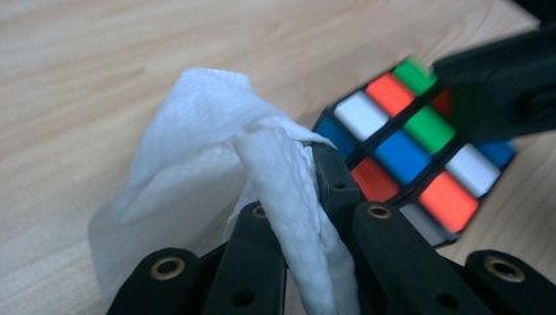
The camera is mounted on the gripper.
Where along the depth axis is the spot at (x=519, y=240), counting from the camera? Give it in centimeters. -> That's 15.7 centimeters.
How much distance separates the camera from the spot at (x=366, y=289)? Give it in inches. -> Somewhere near 2.4 inches.
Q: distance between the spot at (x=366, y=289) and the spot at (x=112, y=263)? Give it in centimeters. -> Somewhere around 8.2 centimeters.
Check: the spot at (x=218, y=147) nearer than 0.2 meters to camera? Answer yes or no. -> yes
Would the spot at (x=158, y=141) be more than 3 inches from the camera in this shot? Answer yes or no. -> yes
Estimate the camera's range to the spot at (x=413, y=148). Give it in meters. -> The camera is 0.092 meters from the spot at (x=413, y=148).
